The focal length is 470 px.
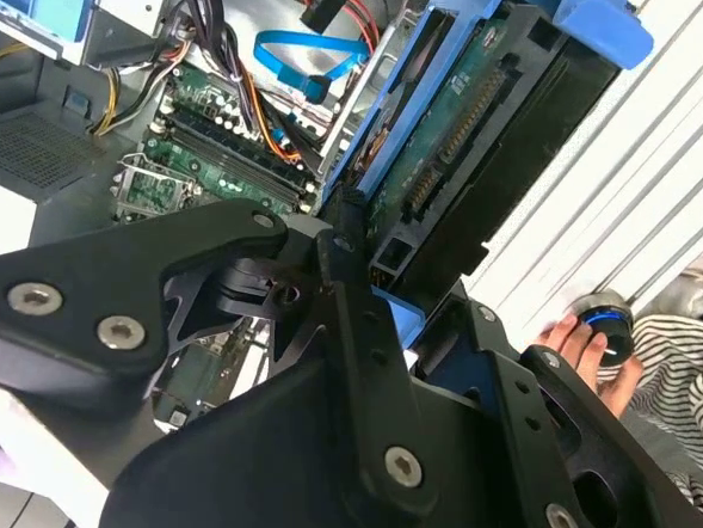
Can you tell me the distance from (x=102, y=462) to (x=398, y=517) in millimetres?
40

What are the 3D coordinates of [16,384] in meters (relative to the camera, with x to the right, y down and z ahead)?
(-0.046, 0.017, 0.065)

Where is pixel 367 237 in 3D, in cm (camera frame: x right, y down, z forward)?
(0.5, -0.8, 13.6)

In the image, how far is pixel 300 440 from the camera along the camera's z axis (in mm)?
72

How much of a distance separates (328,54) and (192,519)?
413mm

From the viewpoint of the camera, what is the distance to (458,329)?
0.414 feet

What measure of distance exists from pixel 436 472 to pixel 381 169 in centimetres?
10.0

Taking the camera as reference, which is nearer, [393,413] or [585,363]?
[393,413]

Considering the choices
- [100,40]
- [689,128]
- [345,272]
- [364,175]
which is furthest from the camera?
[689,128]

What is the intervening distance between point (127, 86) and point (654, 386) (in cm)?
87.9

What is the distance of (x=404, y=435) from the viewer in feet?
0.231

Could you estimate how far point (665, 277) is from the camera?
1.611ft

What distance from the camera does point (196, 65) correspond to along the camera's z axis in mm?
415

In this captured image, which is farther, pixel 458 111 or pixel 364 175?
pixel 364 175

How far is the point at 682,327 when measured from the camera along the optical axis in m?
0.715

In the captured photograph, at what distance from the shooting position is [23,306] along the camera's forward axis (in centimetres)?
6.6

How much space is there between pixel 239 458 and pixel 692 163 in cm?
51.1

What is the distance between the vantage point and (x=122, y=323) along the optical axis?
0.232 ft

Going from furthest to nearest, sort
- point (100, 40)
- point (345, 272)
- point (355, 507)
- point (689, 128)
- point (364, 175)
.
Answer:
1. point (689, 128)
2. point (100, 40)
3. point (364, 175)
4. point (345, 272)
5. point (355, 507)

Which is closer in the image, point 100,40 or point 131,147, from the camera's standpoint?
point 100,40

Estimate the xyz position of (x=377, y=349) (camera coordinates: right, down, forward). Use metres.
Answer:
(0.005, 0.015, 0.086)

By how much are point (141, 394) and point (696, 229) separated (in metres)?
0.546

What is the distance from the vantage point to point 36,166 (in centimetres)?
35.4
